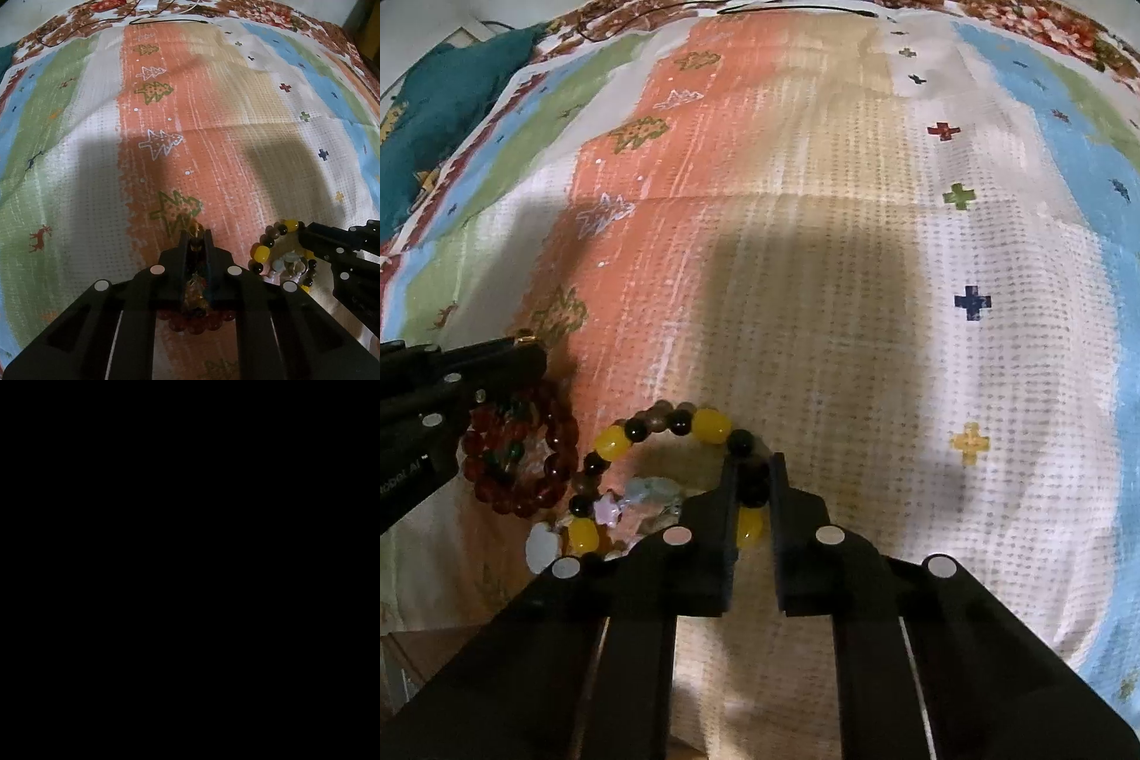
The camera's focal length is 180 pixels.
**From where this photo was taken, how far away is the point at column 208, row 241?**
The camera is 10.6 cm from the point at column 208, row 241.

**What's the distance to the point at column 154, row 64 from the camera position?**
Roughly 21.6 cm from the viewpoint.

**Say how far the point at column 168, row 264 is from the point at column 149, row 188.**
~7.9 cm

